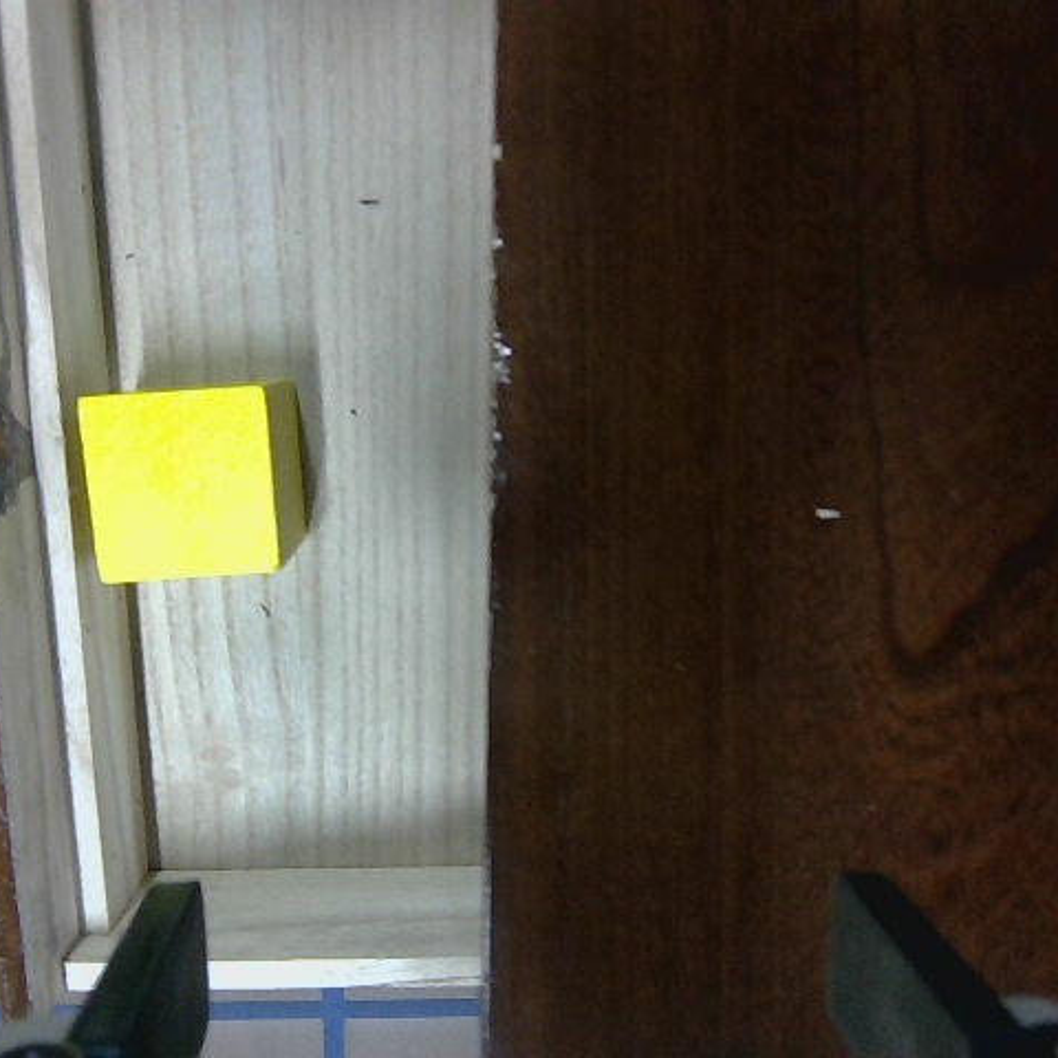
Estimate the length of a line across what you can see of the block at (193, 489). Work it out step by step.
Real size ≈ 4.9 cm
Edges: (186, 391), (200, 575)
Apparent size = sqrt((200 - 186)^2 + (575 - 391)^2) = 185 px
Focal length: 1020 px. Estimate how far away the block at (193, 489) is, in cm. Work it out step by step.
Depth = focal length * real size / apparent size = 1020 * 4.9 / 185 = 27.0 cm
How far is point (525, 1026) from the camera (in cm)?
25.5
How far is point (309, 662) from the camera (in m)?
0.328
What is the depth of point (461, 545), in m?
0.319
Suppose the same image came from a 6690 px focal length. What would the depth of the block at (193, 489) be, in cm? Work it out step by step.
Depth = focal length * real size / apparent size = 6690 * 4.9 / 185 = 177.2 cm
